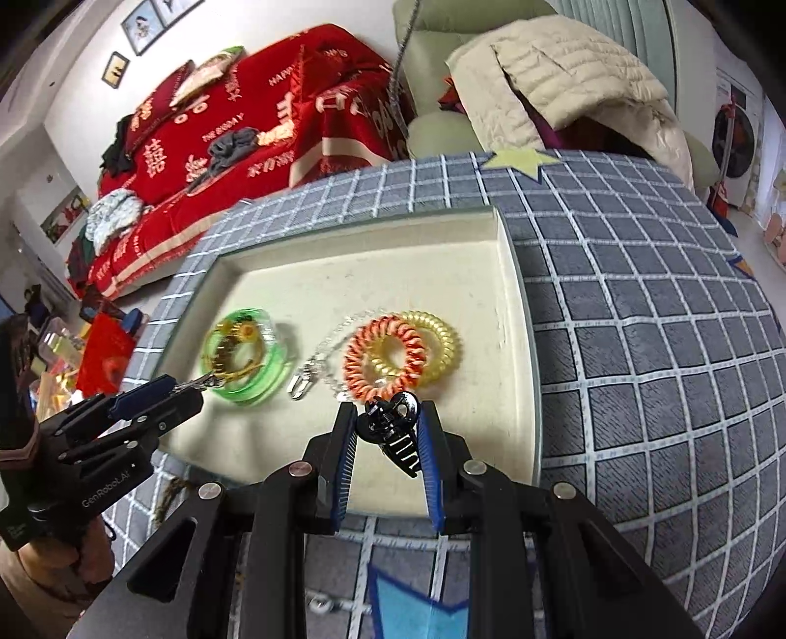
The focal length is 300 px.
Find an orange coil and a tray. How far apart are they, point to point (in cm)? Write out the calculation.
Orange coil: pixel (388, 325), depth ≈ 18.1 cm
Tray: pixel (446, 265), depth ≈ 23.0 cm
Difference across the image ≈ 6.7 cm
Depth difference = 23.0 - 18.1 = 4.9 cm
Straight-line distance = √(difference across the image² + depth difference²) = √(6.7² + 4.9²) = 8.3 cm
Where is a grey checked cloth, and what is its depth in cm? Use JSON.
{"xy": [626, 407], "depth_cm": 13.1}
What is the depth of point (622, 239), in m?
0.198
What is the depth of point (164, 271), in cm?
129.0
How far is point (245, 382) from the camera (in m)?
0.205
